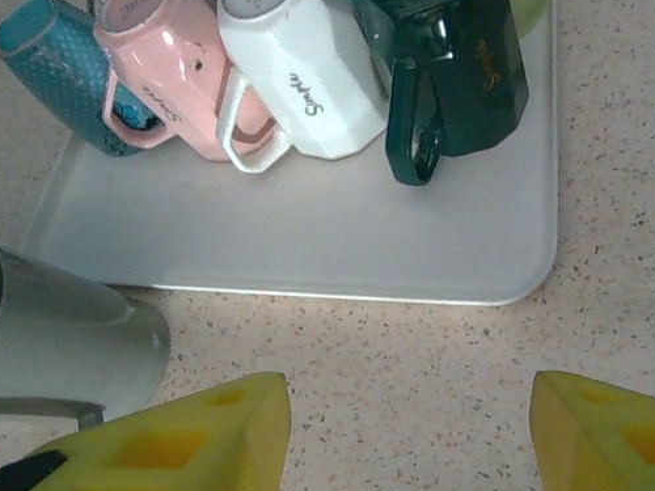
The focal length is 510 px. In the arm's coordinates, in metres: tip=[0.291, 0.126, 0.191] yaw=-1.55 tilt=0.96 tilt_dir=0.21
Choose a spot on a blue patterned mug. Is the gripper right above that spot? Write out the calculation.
Blue patterned mug: at (46, 41)
Going straight down, the gripper lands at: (505, 444)
Offset right in the image ≈ -0.252 m
Offset up in the image ≈ 0.228 m
Image right, in the arm's axes = (cos(yaw), sin(yaw)) = (cos(-1.55), sin(-1.55)) = (0.021, -1.000)
Image up, in the arm's axes = (-sin(yaw), cos(yaw)) = (1.000, 0.021)
Move = offset right · image right + offset up · image up = -0.252 · (0.021, -1.000) + 0.228 · (1.000, 0.021) = (0.223, 0.257) m
New position = tip + move = (0.291, 0.126) + (0.223, 0.257) = (0.514, 0.383) m
Distance to move = √(0.223² + 0.257²) = 0.340 m
Lined up (within 0.02 m)? 0.340 ≥ 0.02, so no
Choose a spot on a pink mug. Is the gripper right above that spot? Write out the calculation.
Pink mug: at (156, 30)
Going straight down, the gripper lands at: (505, 444)
Offset right in the image ≈ -0.159 m
Offset up in the image ≈ 0.204 m
Image right, in the arm's axes = (cos(yaw), sin(yaw)) = (cos(-1.55), sin(-1.55)) = (0.021, -1.000)
Image up, in the arm's axes = (-sin(yaw), cos(yaw)) = (1.000, 0.021)
Move = offset right · image right + offset up · image up = -0.159 · (0.021, -1.000) + 0.204 · (1.000, 0.021) = (0.201, 0.163) m
New position = tip + move = (0.291, 0.126) + (0.201, 0.163) = (0.492, 0.289) m
Distance to move = √(0.201² + 0.163²) = 0.259 m
Lined up (within 0.02 m)? 0.259 ≥ 0.02, so no
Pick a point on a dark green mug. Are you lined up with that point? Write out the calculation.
Dark green mug: at (435, 4)
Going straight down, the gripper lands at: (505, 444)
Offset right in the image ≈ -0.003 m
Offset up in the image ≈ 0.175 m
Image right, in the arm's axes = (cos(yaw), sin(yaw)) = (cos(-1.55), sin(-1.55)) = (0.021, -1.000)
Image up, in the arm's axes = (-sin(yaw), cos(yaw)) = (1.000, 0.021)
Move = offset right · image right + offset up · image up = -0.003 · (0.021, -1.000) + 0.175 · (1.000, 0.021) = (0.175, 0.007) m
New position = tip + move = (0.291, 0.126) + (0.175, 0.007) = (0.466, 0.133) m
Distance to move = √(0.175² + 0.007²) = 0.175 m
Lined up (within 0.02 m)? 0.175 ≥ 0.02, so no
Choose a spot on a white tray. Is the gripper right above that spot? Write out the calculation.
White tray: at (161, 218)
Going straight down, the gripper lands at: (505, 444)
Offset right in the image ≈ -0.227 m
Offset up in the image ≈ 0.151 m
Image right, in the arm's axes = (cos(yaw), sin(yaw)) = (cos(-1.55), sin(-1.55)) = (0.021, -1.000)
Image up, in the arm's axes = (-sin(yaw), cos(yaw)) = (1.000, 0.021)
Move = offset right · image right + offset up · image up = -0.227 · (0.021, -1.000) + 0.151 · (1.000, 0.021) = (0.146, 0.230) m
New position = tip + move = (0.291, 0.126) + (0.146, 0.230) = (0.437, 0.356) m
Distance to move = √(0.146² + 0.230²) = 0.272 m
Lined up (within 0.02 m)? 0.272 ≥ 0.02, so no
